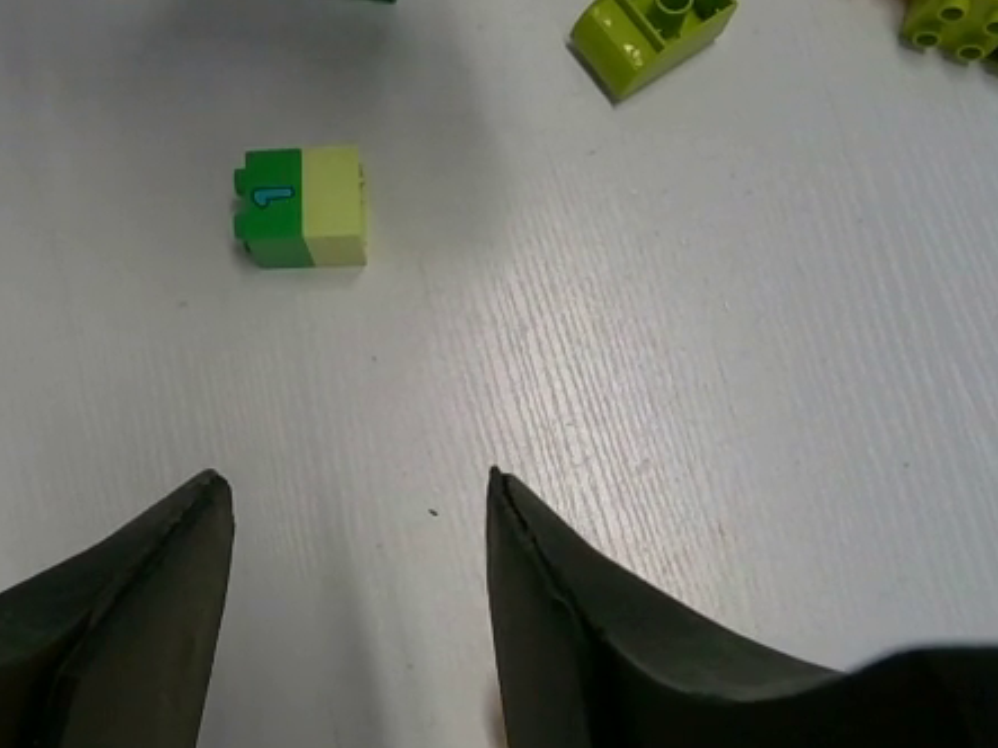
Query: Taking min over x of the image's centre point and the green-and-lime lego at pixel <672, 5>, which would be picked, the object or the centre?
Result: the centre
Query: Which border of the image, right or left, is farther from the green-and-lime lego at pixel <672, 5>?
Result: left
